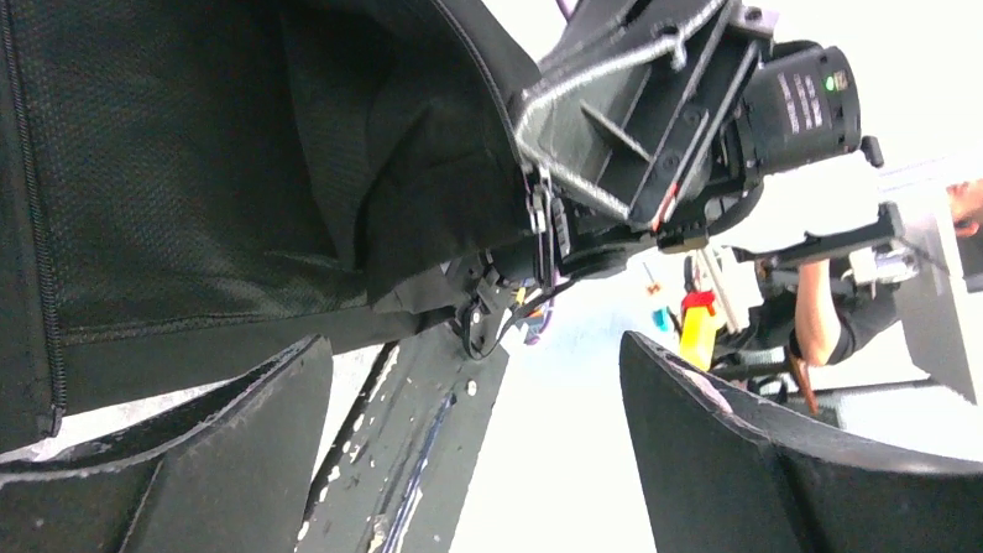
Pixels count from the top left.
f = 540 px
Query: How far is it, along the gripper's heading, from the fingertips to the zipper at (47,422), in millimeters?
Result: 5 mm
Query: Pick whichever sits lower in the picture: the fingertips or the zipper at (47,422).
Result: The zipper at (47,422)
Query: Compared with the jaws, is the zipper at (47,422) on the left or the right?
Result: Left
